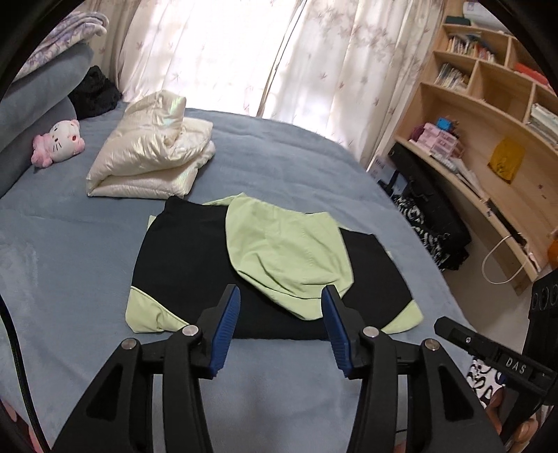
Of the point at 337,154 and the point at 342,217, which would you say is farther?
the point at 337,154

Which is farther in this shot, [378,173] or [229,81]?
[378,173]

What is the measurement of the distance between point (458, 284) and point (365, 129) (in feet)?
3.753

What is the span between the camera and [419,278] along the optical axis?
521 millimetres

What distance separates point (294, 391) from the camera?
0.239 m

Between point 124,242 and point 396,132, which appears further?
point 396,132

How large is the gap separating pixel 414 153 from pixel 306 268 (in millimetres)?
1127

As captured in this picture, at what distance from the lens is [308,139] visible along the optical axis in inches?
43.61

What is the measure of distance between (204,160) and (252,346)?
1.549ft

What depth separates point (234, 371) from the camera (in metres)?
0.241

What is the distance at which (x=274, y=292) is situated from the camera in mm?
324

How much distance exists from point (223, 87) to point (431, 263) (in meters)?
1.416

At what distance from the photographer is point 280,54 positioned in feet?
3.118

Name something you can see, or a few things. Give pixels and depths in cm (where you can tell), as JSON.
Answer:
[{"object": "blue bed", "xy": [70, 244]}, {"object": "black-and-green jacket", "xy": [195, 265], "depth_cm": 33.0}]

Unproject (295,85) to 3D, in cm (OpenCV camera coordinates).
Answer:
(11.3, -94.7, 109.5)

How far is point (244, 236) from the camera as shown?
1.317 ft

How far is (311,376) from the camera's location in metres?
0.263

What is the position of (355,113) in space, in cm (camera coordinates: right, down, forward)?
(50.3, -80.2, 116.8)
